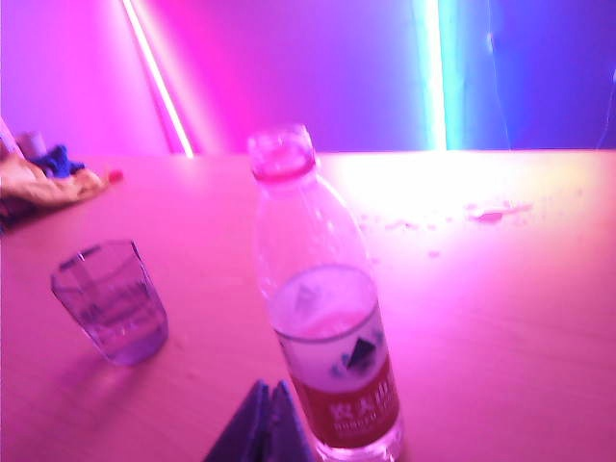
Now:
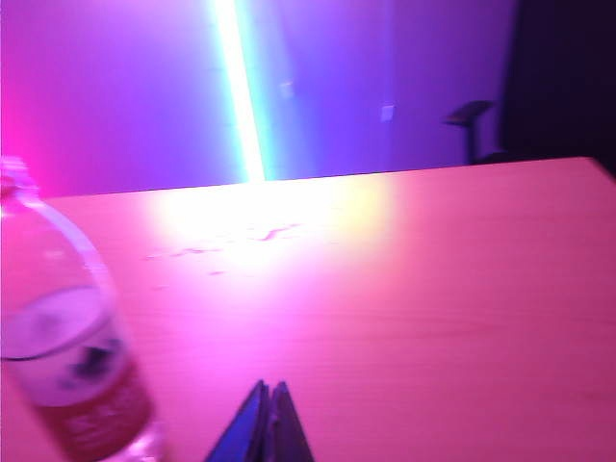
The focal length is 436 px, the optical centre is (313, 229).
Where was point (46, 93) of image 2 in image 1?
[253, 56]
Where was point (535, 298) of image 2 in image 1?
out of view
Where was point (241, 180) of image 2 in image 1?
[427, 146]
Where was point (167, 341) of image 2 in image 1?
[391, 322]
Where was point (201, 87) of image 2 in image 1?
[397, 45]
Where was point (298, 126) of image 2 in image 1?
[499, 86]
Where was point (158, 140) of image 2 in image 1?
[347, 101]
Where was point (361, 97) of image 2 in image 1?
[585, 52]
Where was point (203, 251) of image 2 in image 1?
[418, 227]
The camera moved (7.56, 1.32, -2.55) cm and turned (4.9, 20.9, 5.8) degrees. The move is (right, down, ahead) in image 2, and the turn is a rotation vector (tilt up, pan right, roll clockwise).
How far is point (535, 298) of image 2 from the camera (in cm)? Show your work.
Same point in image 1: out of view, so can't triangulate
Estimated depth ≈ 41.7 cm
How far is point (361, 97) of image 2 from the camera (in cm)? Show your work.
Same point in image 1: (585, 52)
Lens distortion: small
Without the rotation = (585, 52) rotated by (-4.9, -20.9, -5.8) degrees = (380, 99)
Shift in x = 380 − 361 = 19 px
Pixels from centre = 380 − 313 = 67 px
Depth = (focal length × move right − pixels from centre × move ahead) / shift = (436 × 7.56 − 67 × (-2.55)) / 19 = (3296.16 − (-170.85)) / 19 = 3467.01 / 19 = 182.5 cm
